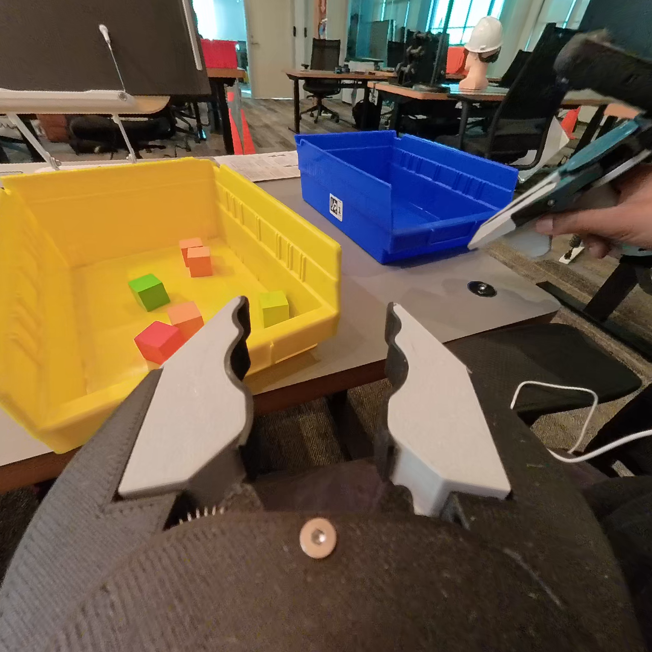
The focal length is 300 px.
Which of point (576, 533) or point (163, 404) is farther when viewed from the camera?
point (163, 404)

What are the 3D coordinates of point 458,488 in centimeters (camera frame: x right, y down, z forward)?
(2.7, 3.3, 6.1)

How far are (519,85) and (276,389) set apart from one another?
7.206ft

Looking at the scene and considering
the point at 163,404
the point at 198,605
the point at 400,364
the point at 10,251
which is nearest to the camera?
the point at 198,605

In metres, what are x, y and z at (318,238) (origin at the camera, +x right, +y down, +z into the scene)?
(-0.007, -0.070, 0.249)

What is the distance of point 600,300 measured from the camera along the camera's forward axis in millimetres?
1343

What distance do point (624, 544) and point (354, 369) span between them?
0.197m

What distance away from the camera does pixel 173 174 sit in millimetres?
374

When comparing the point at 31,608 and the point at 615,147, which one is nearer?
the point at 31,608

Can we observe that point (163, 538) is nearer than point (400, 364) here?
Yes

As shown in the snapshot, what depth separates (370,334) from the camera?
1.008 ft

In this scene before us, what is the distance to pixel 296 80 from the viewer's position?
3.891 meters

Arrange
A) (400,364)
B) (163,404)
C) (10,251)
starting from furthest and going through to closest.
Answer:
(10,251) > (400,364) > (163,404)

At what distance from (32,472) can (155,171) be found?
32.4 cm

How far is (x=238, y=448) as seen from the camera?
68 mm

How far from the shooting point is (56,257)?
333 mm

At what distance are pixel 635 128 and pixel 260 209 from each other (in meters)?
0.317

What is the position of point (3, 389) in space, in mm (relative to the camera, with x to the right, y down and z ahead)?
(-159, 32, 147)

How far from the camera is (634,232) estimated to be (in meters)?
0.258

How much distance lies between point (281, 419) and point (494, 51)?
2832mm

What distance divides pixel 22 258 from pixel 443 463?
0.340m

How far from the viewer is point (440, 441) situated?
7.0 cm

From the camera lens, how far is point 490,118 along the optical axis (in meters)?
2.113
